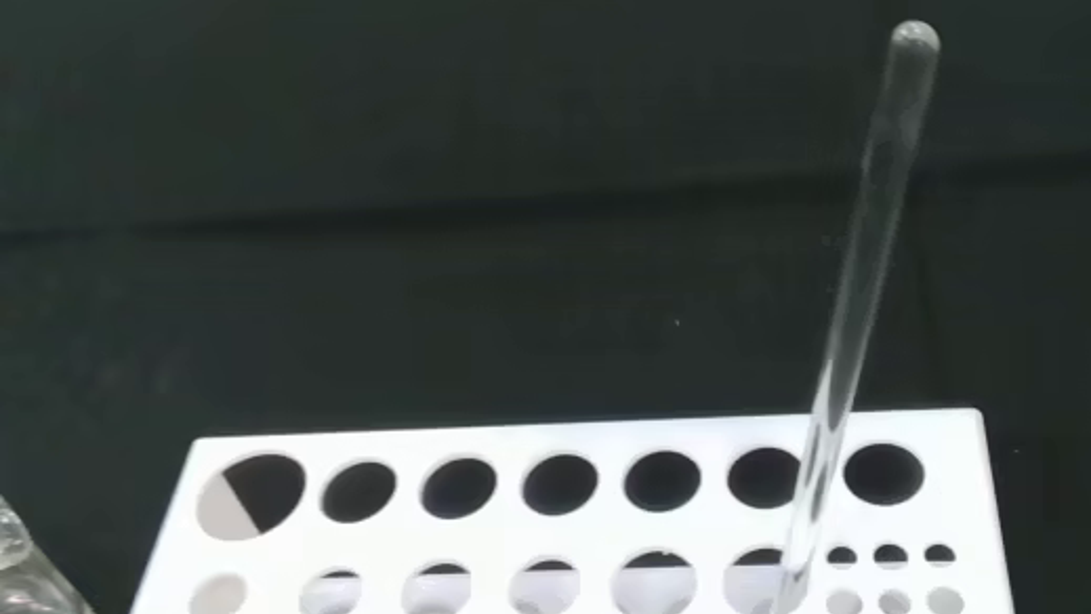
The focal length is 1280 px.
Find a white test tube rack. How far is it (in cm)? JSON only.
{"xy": [511, 608], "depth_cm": 32.8}
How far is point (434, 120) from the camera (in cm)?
61.7
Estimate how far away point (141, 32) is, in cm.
69.4
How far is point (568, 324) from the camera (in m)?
0.517
